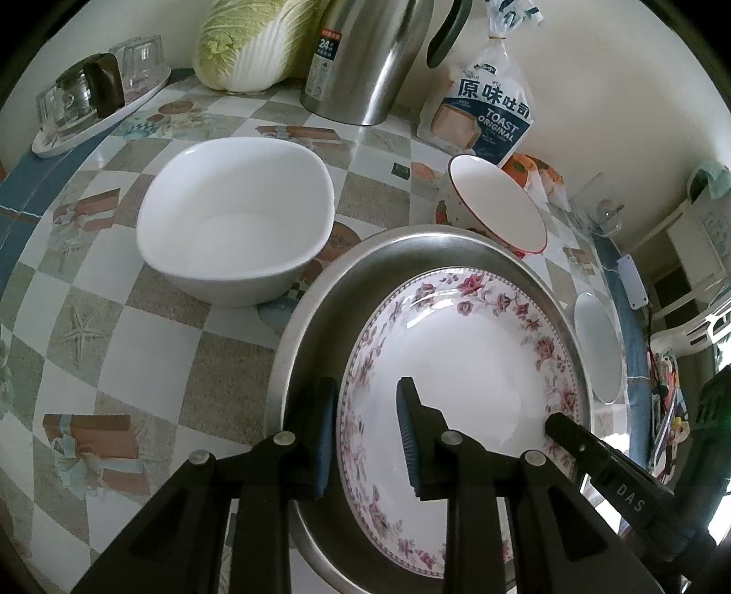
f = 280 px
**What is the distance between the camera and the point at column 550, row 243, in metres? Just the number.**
0.333

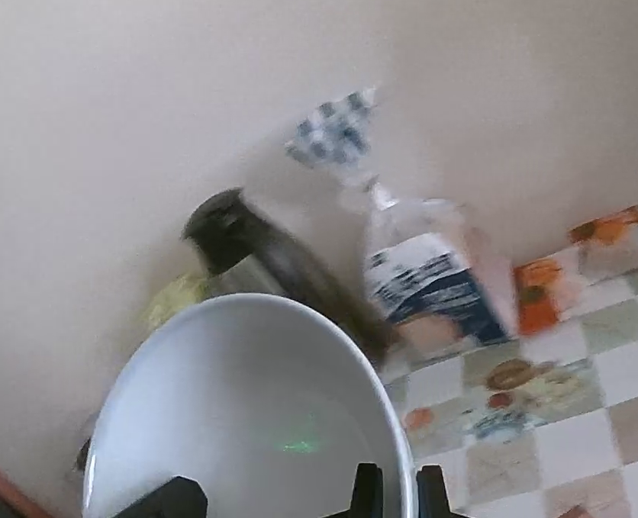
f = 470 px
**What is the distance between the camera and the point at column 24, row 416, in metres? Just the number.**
0.999

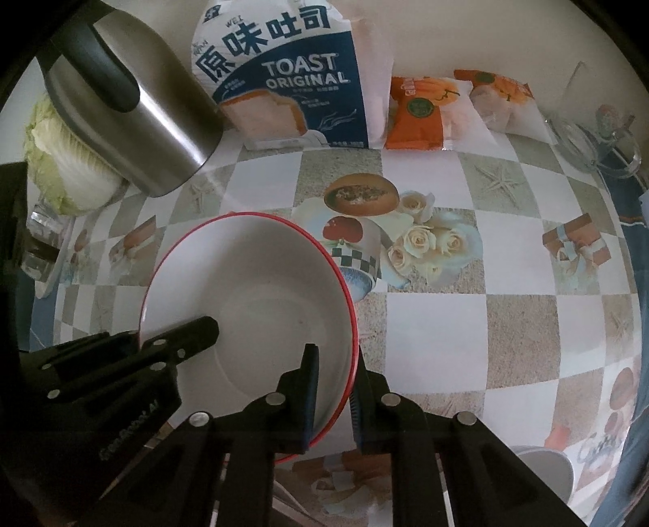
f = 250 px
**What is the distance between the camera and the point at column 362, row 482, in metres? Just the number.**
0.123

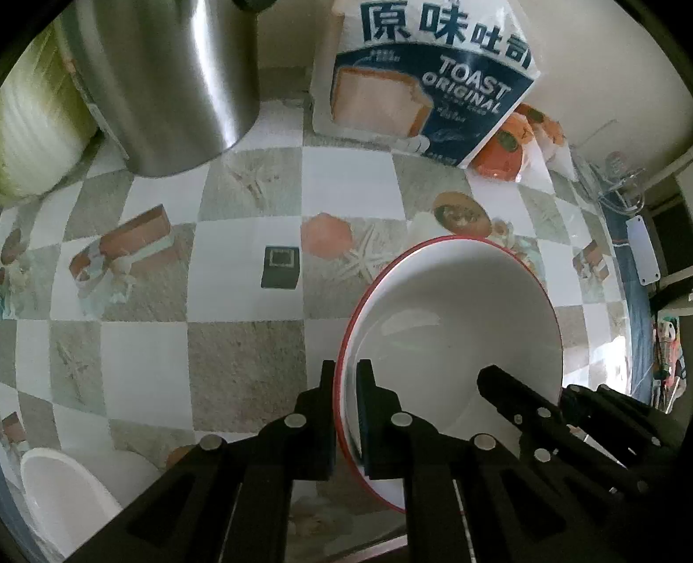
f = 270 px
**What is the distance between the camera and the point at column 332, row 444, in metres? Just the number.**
0.071

